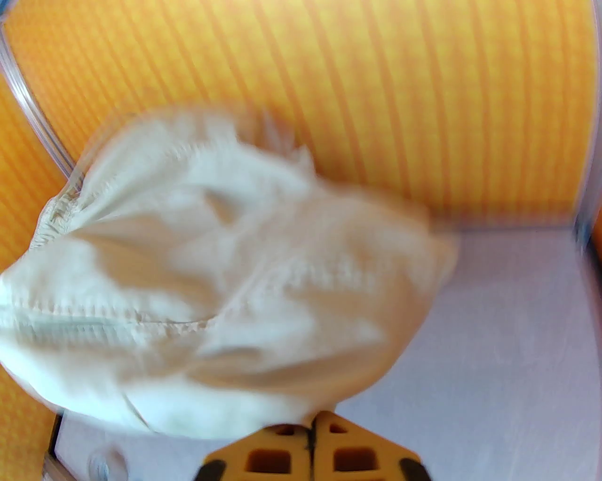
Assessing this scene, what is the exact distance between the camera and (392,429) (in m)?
0.354

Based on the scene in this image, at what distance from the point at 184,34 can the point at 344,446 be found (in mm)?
545

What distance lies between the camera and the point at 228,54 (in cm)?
40.0

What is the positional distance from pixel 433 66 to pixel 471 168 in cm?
19.1

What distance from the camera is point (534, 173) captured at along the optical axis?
41.9 cm

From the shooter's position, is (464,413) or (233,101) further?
(233,101)

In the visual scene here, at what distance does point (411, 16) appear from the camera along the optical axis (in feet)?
0.981

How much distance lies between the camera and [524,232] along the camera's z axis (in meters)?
0.467

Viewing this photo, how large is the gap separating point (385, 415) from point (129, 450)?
1.509 ft

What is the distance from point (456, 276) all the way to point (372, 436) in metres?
0.462

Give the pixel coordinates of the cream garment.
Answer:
(225, 291)

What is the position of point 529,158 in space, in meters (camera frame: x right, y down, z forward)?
(0.384, -0.165, 0.403)

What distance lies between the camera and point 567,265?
392 mm

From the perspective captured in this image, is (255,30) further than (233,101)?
No

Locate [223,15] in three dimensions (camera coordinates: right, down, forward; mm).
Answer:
(-117, -357, 347)

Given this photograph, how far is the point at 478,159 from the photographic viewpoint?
0.442 m

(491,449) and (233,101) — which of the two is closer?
(491,449)

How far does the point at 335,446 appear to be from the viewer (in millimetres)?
67
